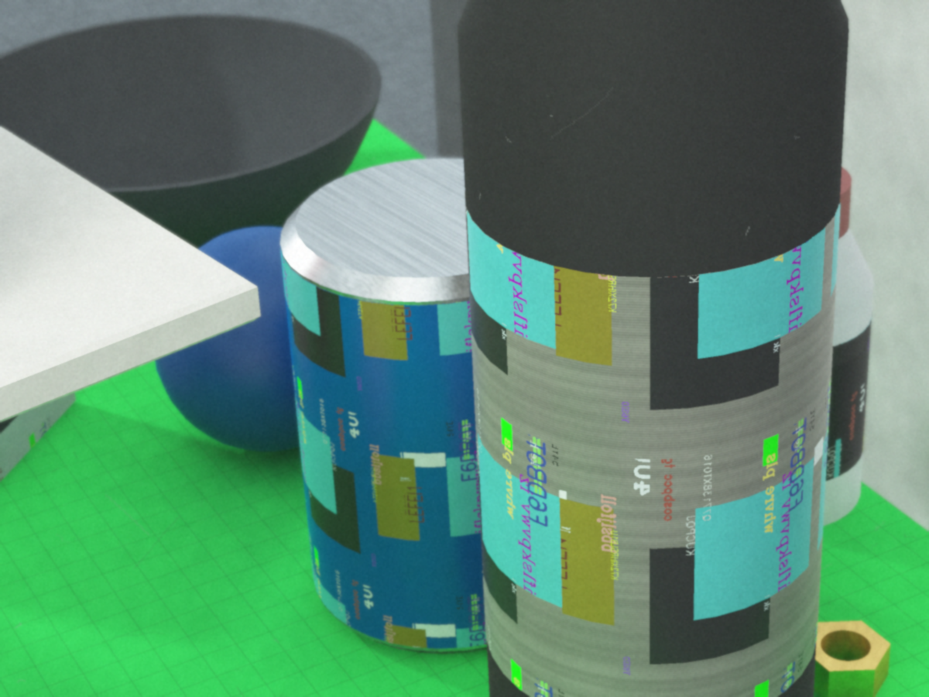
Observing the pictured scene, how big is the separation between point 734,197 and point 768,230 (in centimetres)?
1.2

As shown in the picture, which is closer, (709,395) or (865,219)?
(709,395)

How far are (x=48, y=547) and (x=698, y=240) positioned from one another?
0.27 m

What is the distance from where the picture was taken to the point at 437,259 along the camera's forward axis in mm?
479

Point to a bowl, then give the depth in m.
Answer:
(195, 114), 0.789 m

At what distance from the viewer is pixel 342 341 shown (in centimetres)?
48.3

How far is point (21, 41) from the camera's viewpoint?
312.9cm

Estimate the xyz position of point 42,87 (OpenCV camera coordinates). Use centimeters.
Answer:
(-16.0, -9.9, 77.2)

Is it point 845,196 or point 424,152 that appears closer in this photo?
point 845,196

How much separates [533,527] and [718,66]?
110mm

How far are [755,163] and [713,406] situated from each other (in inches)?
2.01

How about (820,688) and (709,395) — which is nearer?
(709,395)

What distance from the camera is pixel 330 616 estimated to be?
21.33 inches

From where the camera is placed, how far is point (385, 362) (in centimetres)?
48.0

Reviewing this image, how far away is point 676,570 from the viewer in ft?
1.36

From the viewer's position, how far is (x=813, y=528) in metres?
0.43

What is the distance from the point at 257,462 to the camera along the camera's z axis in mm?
609

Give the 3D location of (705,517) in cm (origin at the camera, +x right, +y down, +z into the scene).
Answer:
(4.9, 3.4, 41.0)
